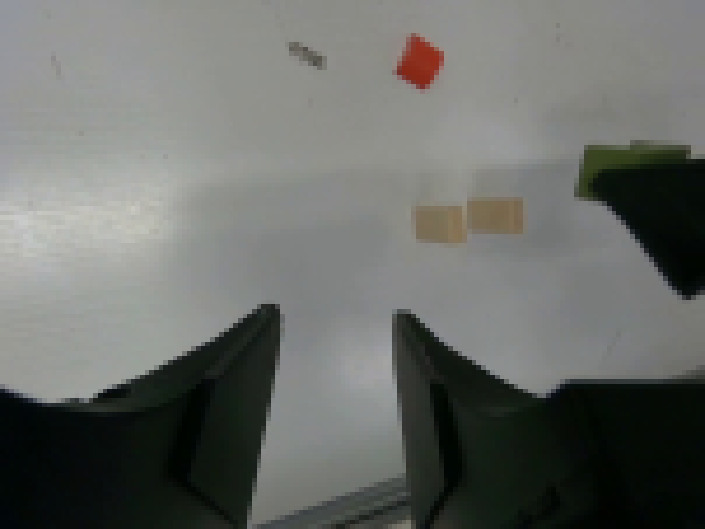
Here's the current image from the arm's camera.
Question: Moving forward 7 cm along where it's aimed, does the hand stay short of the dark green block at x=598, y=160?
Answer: yes

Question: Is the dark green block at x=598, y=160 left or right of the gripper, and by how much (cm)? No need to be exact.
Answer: 14 cm to the right, approximately.

